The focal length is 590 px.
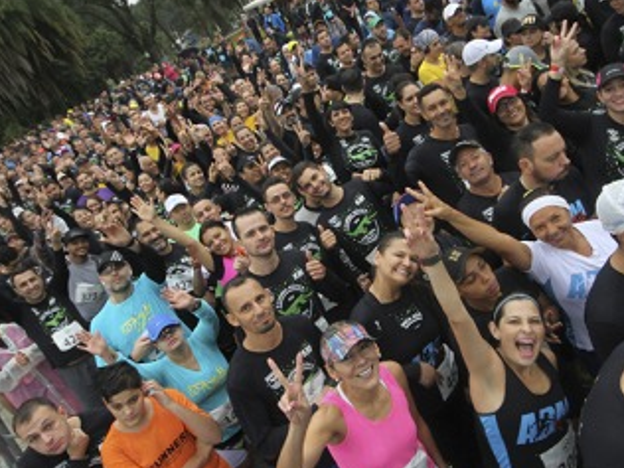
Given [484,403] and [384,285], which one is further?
[384,285]

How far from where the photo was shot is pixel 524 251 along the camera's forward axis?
3.08 meters

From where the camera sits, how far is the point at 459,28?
7.10 meters

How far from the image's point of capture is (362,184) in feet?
15.1

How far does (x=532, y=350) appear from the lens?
92.2 inches

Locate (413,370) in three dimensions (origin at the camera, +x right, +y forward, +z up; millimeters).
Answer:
(540, 3115, -710)

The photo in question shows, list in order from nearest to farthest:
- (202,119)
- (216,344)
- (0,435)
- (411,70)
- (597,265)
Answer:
(597,265), (216,344), (0,435), (411,70), (202,119)

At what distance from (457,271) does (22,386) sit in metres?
4.67

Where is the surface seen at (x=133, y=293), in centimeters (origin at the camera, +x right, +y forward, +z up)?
(-138, 467, -45)

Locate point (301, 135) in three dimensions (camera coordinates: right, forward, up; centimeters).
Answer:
(-12, 668, 114)

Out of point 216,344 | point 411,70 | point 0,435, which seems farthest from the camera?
point 411,70

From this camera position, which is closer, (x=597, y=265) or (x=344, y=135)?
(x=597, y=265)

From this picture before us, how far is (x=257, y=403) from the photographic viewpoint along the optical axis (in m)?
3.25

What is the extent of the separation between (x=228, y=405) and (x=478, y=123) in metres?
2.96

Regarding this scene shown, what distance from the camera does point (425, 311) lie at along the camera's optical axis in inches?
127

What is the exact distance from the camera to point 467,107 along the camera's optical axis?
4887 mm

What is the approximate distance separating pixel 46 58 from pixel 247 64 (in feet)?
85.9

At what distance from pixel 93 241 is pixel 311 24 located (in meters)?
15.2

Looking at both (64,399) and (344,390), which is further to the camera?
(64,399)

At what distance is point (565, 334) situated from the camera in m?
3.29

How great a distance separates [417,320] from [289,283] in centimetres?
107

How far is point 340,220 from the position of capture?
4450mm

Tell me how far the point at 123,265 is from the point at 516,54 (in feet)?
12.1
